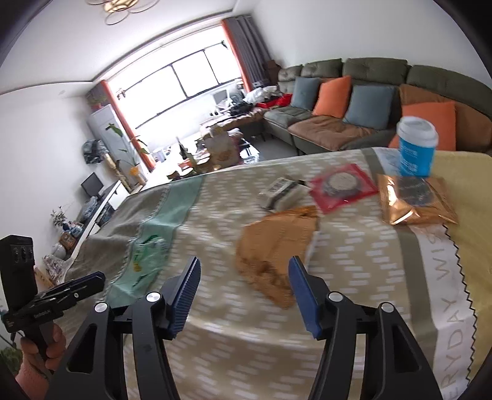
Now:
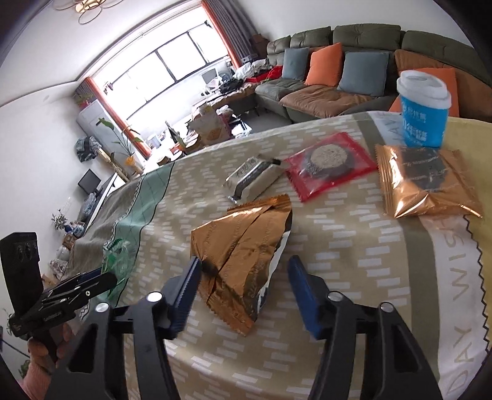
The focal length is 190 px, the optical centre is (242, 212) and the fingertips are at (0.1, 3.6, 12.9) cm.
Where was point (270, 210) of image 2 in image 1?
[302, 216]
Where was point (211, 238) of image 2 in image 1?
[263, 232]
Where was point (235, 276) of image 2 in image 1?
[282, 262]
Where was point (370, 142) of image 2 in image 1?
[374, 172]
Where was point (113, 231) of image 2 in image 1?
[139, 229]
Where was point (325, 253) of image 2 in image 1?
[343, 246]
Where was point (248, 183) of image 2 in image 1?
[279, 197]
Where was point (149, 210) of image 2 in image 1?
[181, 214]
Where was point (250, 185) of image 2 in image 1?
[283, 199]
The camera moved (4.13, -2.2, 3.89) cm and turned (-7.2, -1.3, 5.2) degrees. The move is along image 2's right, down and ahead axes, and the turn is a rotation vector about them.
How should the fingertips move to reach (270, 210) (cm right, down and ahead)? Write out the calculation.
Match in image 1: (302, 216)
Lens distortion: too large to triangulate
Estimated depth ≈ 11.8 cm
Right of the camera = (x − centre x) × depth / focal length = (270 − 242) × 11.8 / 190 = 1.7 cm
Down from the camera = (y − centre y) × depth / focal length = (210 − 212) × 11.8 / 190 = -0.1 cm
From the fingertips = (right, down, depth) − fingertips = (1.7, -0.1, 11.8) − (0.1, 3.6, 12.9) = (1.6, -3.7, -1.1) cm
Between the fingers? no
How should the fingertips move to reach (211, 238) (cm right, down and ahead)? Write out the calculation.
Match in image 1: (263, 232)
Lens distortion: small
Without the rotation = (263, 232) rotated by (7.2, 1.3, -5.2) degrees = (268, 206)
Shift in x = 268 − 211 = 57 px
Pixels from centre = 268 − 242 = 26 px
Depth = (focal length × move right − pixels from centre × move ahead) / shift = (190 × 4.13 − 26 × 3.89) / 57 = (784.7 − 101.14) / 57 = 683.56 / 57 = 12.0 cm
Right of the camera = (x − centre x) × depth / focal length = (211 − 242) × 12.0 / 190 = -2.0 cm
Down from the camera = (y − centre y) × depth / focal length = (238 − 212) × 12.0 / 190 = 1.6 cm
From the fingertips = (right, down, depth) − fingertips = (-2.0, 1.6, 12.0) − (0.1, 3.6, 12.9) = (-2.1, -2.0, -0.9) cm
Between the fingers? no
